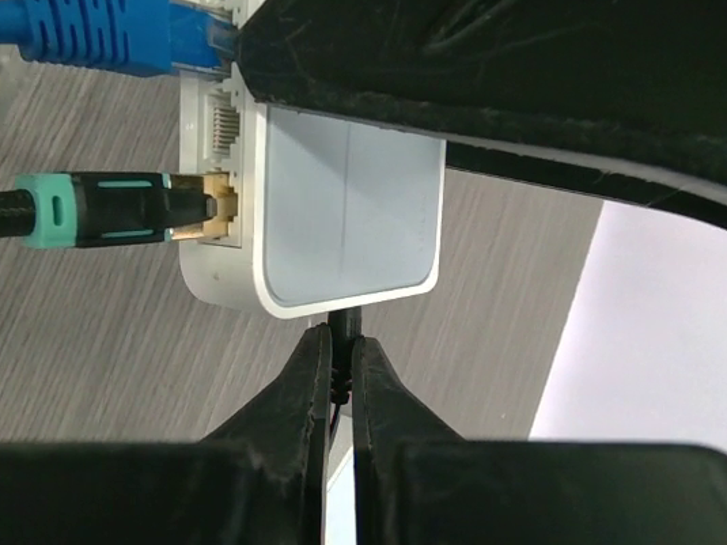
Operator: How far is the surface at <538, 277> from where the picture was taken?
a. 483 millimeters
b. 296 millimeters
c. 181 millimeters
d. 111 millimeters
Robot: a
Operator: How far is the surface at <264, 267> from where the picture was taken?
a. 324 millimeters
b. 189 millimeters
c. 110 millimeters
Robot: c
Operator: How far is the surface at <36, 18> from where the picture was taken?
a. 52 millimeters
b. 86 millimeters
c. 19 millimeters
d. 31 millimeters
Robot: b
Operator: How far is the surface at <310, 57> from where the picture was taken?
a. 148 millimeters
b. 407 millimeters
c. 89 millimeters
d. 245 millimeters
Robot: c
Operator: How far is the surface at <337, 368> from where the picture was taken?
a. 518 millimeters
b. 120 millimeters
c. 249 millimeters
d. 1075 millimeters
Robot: b
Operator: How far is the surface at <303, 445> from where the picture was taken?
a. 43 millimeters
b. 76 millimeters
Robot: b
